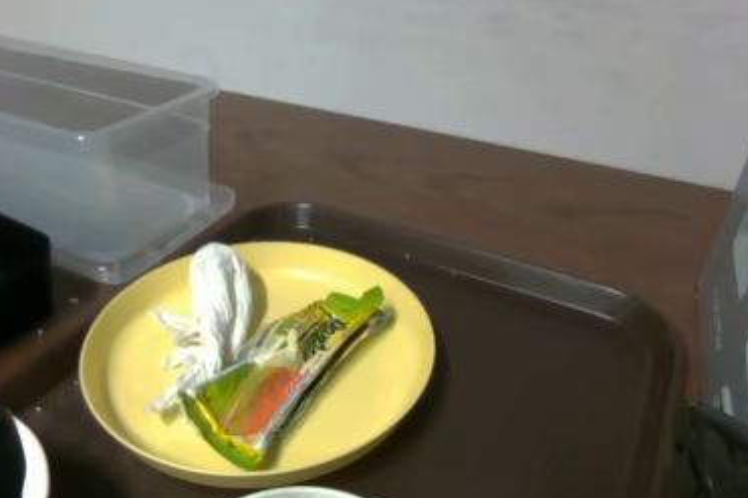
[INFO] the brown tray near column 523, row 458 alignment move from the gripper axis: right: 8.8 cm and down: 15.4 cm
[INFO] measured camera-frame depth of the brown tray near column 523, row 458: 30.3 cm
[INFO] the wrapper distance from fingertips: 23.0 cm
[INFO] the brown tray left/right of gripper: right
